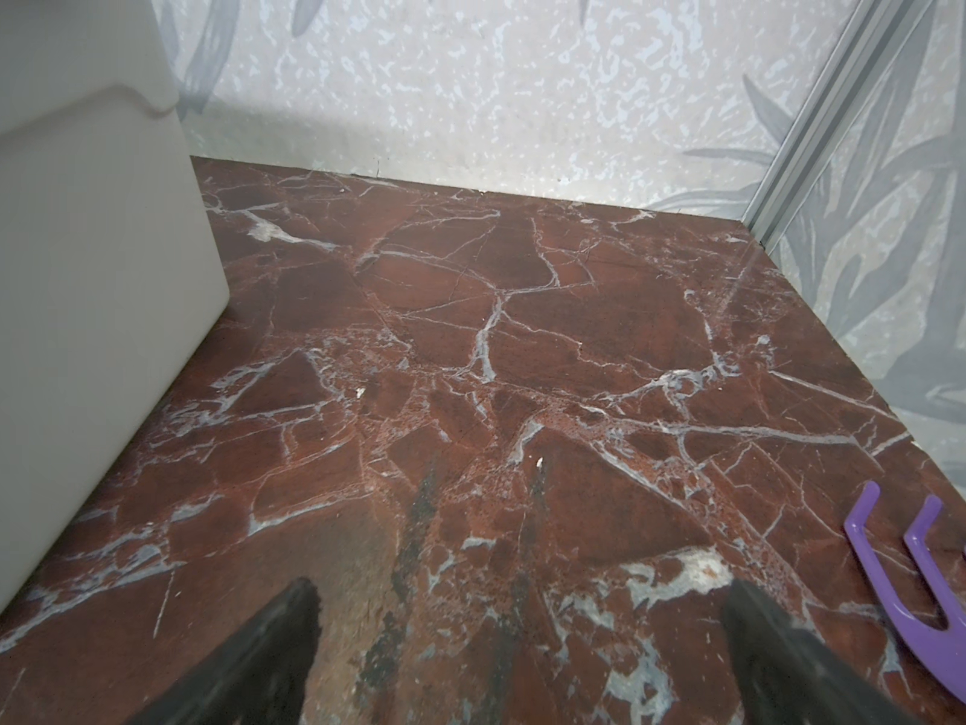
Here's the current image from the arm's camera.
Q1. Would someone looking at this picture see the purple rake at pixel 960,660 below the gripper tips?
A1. Yes.

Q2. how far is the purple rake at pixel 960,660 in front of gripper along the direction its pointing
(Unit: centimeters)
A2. 3.5 cm ahead.

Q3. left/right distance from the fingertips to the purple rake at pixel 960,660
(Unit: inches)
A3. From here, 7.2 in to the right.

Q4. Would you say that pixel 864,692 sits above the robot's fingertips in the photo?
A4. No.

